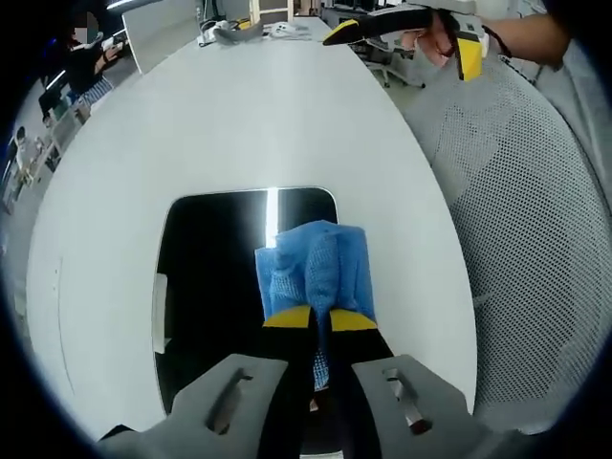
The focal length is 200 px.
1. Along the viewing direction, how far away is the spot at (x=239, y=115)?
23.2 cm.
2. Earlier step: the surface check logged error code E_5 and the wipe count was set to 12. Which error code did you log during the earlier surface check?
The surface check logged error code E_5.
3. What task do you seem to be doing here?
Wiping a surface with a cloth
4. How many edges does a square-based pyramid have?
Eight edges
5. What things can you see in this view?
I can see a blue cloth, a glossy black panel, a white table, grey mesh material, another yellow-tipped gripper and people in the background.
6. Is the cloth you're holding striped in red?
No, the cloth in my gripper is plain blue, with no red stripes.
